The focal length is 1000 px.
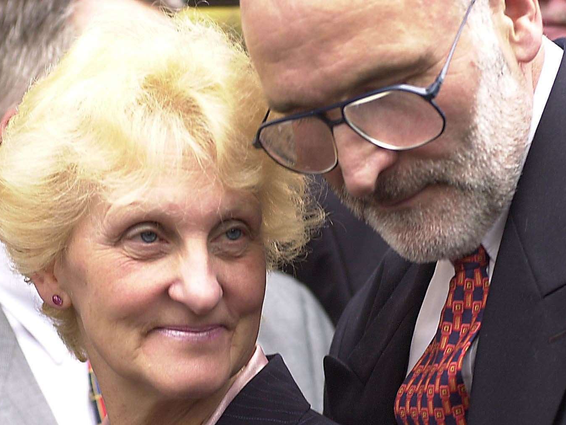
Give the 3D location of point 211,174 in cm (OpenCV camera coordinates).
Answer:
(-15, -8, 208)

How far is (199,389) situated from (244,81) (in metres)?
0.69

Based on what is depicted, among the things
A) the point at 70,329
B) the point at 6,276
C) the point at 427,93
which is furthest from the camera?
the point at 6,276

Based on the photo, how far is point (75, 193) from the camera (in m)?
2.11

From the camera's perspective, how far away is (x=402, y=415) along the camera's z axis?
225 centimetres

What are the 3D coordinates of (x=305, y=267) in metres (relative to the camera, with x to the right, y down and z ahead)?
(0.08, 0.20, 3.64)

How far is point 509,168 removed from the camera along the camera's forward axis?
6.76 ft

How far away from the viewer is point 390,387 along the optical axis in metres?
2.42

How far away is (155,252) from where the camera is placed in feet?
6.85

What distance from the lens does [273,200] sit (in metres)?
2.28

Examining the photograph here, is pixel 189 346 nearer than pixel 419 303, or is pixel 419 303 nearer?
pixel 189 346

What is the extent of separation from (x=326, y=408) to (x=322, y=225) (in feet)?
1.69

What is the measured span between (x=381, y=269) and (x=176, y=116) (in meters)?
0.92

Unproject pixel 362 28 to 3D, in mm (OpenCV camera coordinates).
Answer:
(156, -360, 1953)

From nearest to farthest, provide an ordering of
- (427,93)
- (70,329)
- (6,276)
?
(427,93) < (70,329) < (6,276)

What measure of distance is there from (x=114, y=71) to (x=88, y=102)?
96 millimetres

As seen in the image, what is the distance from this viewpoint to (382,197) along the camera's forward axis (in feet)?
6.87

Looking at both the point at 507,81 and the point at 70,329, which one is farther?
the point at 70,329

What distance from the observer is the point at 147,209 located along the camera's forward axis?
6.75ft

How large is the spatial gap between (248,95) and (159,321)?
54cm

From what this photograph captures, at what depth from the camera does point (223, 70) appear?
7.28ft

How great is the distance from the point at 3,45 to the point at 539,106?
70.1 inches

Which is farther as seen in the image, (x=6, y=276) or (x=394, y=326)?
(x=6, y=276)
